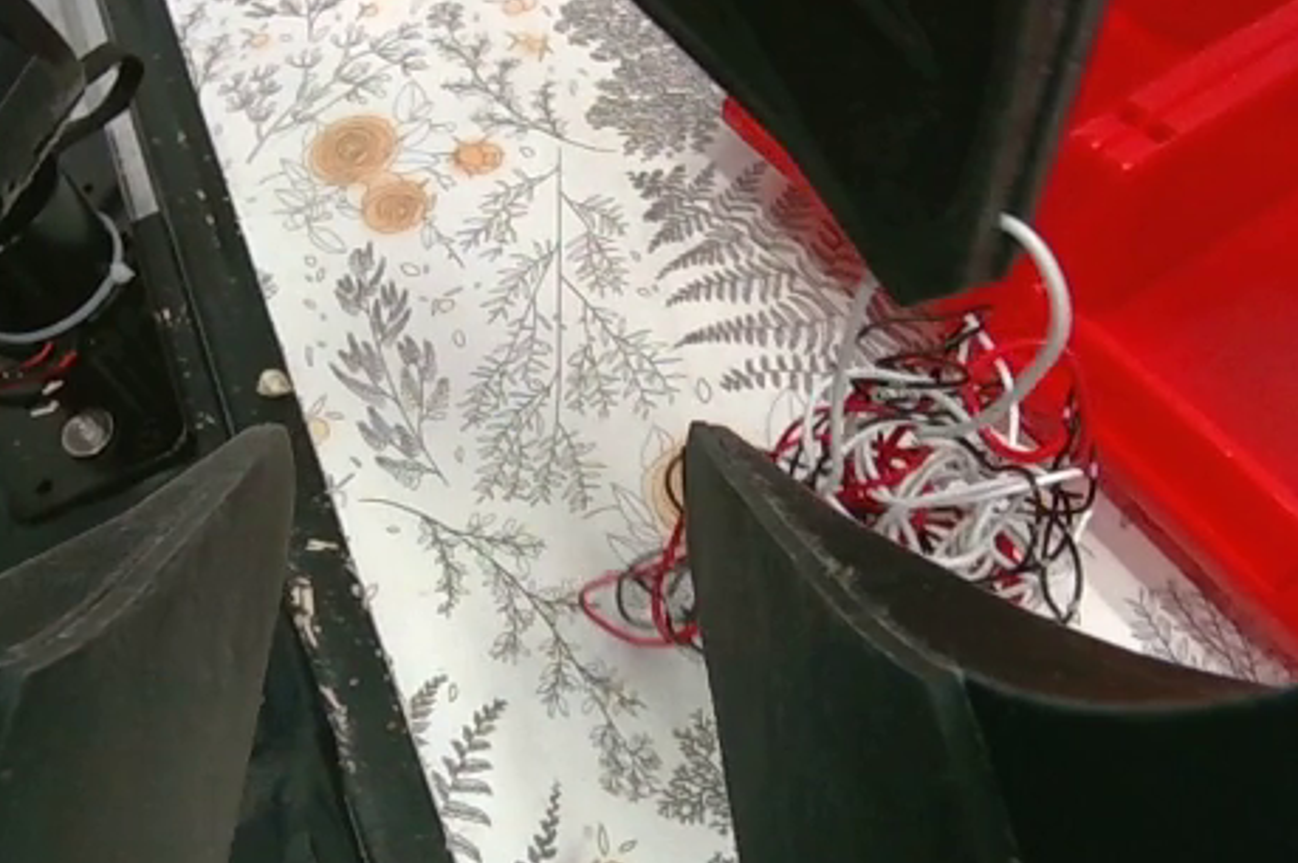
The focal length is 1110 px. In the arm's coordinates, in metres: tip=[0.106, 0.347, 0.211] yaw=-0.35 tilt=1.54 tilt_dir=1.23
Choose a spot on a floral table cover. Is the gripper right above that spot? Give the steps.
Floral table cover: at (529, 263)
Spot straight below the gripper: (631, 815)
Error right in the image ~ -0.025 m
Error up in the image ~ 0.193 m
Image right, in the arm's axes = (cos(yaw), sin(yaw)) = (cos(-0.35), sin(-0.35)) = (0.939, -0.343)
Image up, in the arm's axes = (-sin(yaw), cos(yaw)) = (0.343, 0.939)
Move = error right * image right + error up * image up = -0.025 * (0.939, -0.343) + 0.193 * (0.343, 0.939) = (0.043, 0.190) m
Target = tip + move = (0.106, 0.347) + (0.043, 0.190) = (0.149, 0.537) m
Length of the move = sqrt(0.043**2 + 0.190**2) = 0.195 m
Lined up (within 0.02 m)? 0.195 >= 0.02, so no
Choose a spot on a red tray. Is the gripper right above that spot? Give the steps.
Red tray: at (1217, 212)
Spot straight below the gripper: (631, 815)
Error right in the image ~ 0.198 m
Error up in the image ~ 0.162 m
Image right, in the arm's axes = (cos(yaw), sin(yaw)) = (cos(-0.35), sin(-0.35)) = (0.939, -0.343)
Image up, in the arm's axes = (-sin(yaw), cos(yaw)) = (0.343, 0.939)
Move = error right * image right + error up * image up = 0.198 * (0.939, -0.343) + 0.162 * (0.343, 0.939) = (0.241, 0.084) m
Target = tip + move = (0.106, 0.347) + (0.241, 0.084) = (0.347, 0.431) m
Length of the move = sqrt(0.241**2 + 0.084**2) = 0.255 m
Lined up (within 0.02 m)? 0.255 >= 0.02, so no
